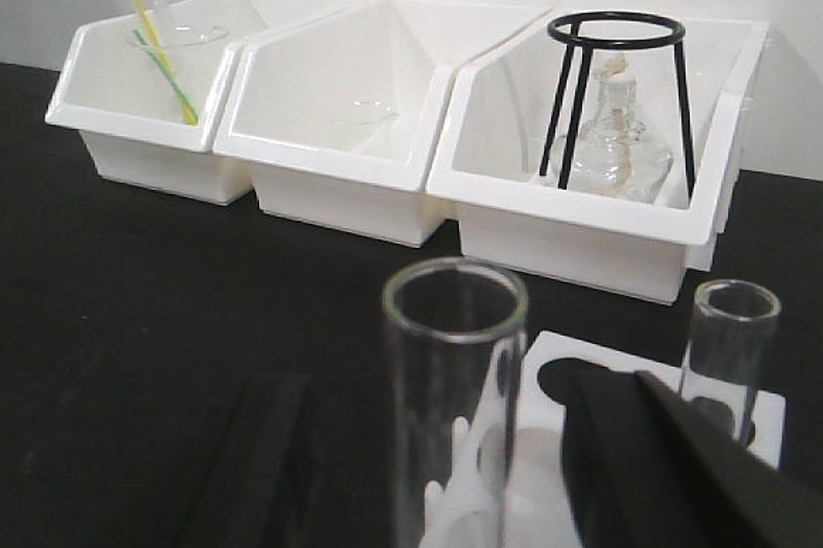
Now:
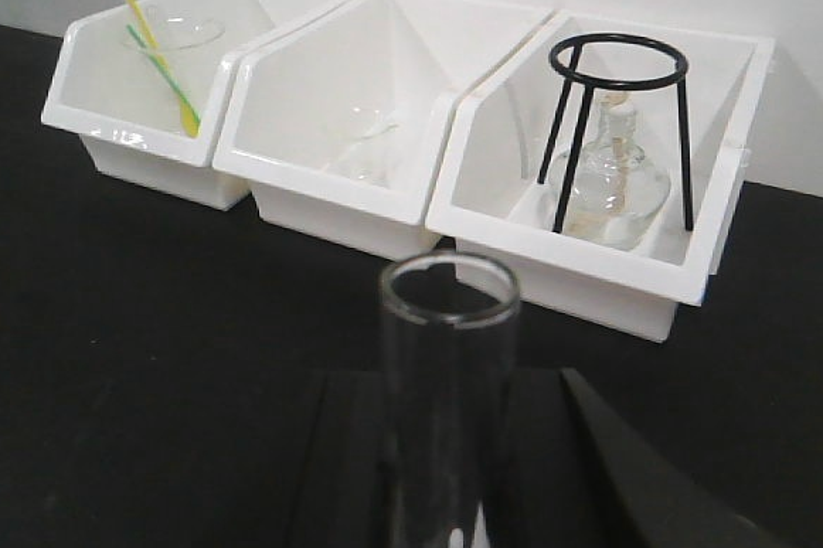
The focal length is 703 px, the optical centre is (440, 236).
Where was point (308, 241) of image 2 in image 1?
[308, 227]
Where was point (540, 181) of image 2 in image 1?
[541, 174]
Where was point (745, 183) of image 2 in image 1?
[749, 172]
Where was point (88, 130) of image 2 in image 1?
[90, 126]
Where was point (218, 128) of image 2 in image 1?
[219, 114]
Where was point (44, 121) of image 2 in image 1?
[48, 121]
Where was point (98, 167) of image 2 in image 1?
[99, 171]
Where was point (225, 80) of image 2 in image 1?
[227, 67]
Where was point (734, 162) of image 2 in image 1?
[735, 106]
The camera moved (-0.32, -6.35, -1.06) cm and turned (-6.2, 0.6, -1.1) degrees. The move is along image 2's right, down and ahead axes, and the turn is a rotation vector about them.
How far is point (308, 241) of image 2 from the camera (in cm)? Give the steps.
In image 1: (308, 227)
Lens distortion: small
With the camera's turn undone = (308, 227) rotated by (6.2, -0.6, 1.1) degrees = (300, 148)
Parallax in y = 148 - 241 = -93 px
Pixels from centre = 148 - 236 = -88 px
Depth = (focal length * move down - pixels from centre * move ahead) / parallax = (703 * (-6.35) - (-88) * (-1.06)) / (-93) = (-4464.05 - 93.28) / (-93) = -4557.33 / (-93) = 49.0 cm
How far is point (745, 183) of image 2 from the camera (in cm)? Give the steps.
In image 1: (749, 172)
Lens distortion: small
With the camera's turn undone = (749, 172) rotated by (6.2, -0.6, 1.1) degrees = (747, 101)
Parallax in y = 101 - 183 = -82 px
Pixels from centre = 101 - 236 = -135 px
Depth = (focal length * move down - pixels from centre * move ahead) / parallax = (703 * (-6.35) - (-135) * (-1.06)) / (-82) = (-4464.05 - 143.1) / (-82) = -4607.15 / (-82) = 56.2 cm
